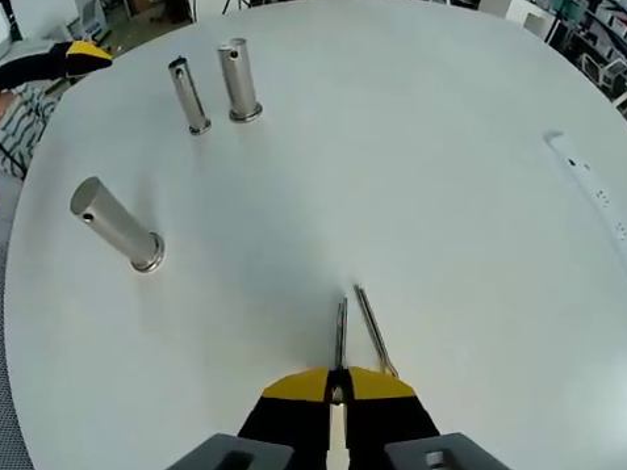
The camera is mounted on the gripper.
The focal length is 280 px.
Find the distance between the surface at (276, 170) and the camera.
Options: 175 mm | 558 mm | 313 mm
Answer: 175 mm
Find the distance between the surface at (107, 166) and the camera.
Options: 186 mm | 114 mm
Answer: 186 mm
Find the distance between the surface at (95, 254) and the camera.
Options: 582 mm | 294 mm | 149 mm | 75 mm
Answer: 149 mm
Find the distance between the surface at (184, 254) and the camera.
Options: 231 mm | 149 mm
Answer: 149 mm
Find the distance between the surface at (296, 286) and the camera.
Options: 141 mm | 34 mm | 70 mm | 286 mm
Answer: 141 mm
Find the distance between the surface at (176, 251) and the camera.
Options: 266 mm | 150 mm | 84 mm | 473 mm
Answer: 150 mm
